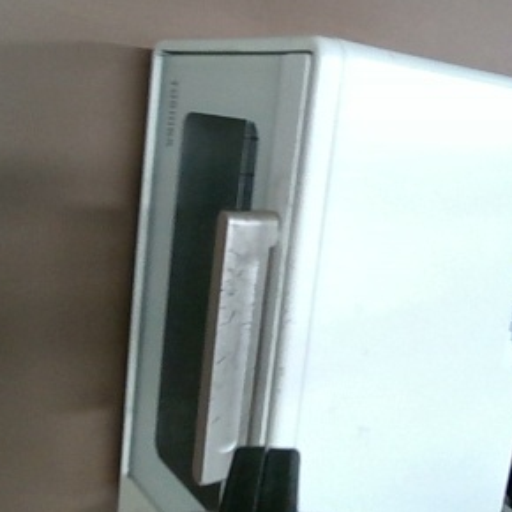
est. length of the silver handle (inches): 5
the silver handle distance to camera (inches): 12
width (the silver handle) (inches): 1
